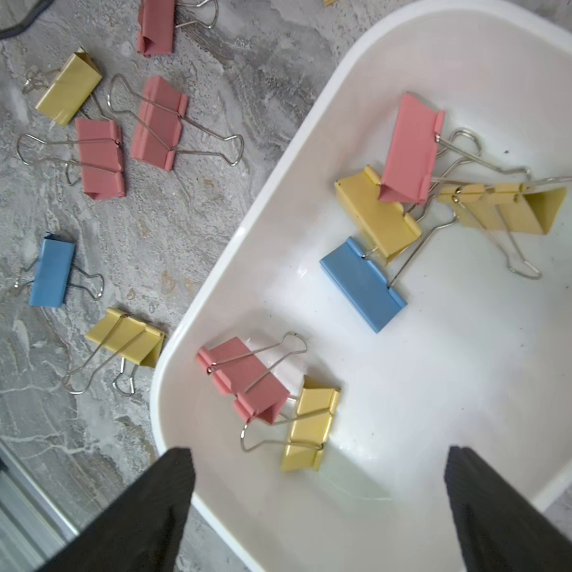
gripper to the blue clip located at (354, 272): go left or go right? Answer: right
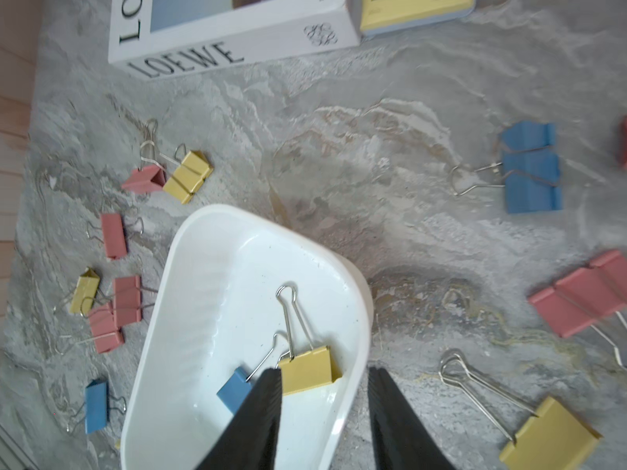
gripper to the yellow binder clip located at (555, 441): go left or go right? Answer: right
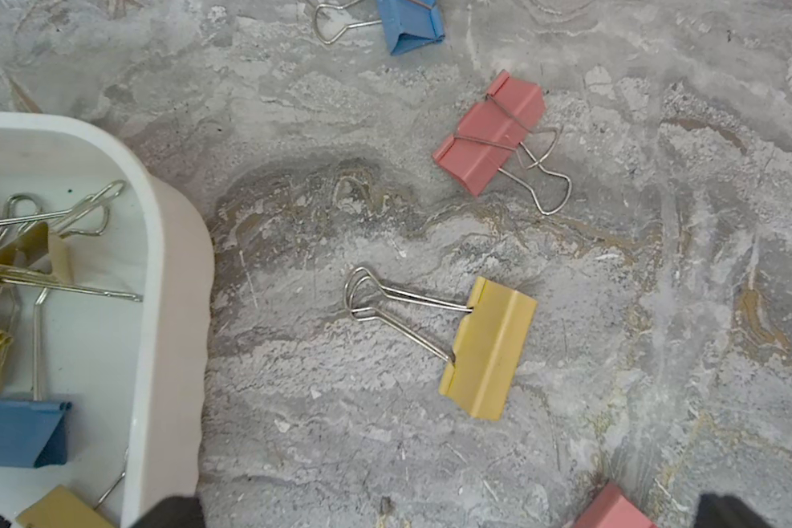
gripper to the blue clip located at (6, 432): go left or go right? Answer: left
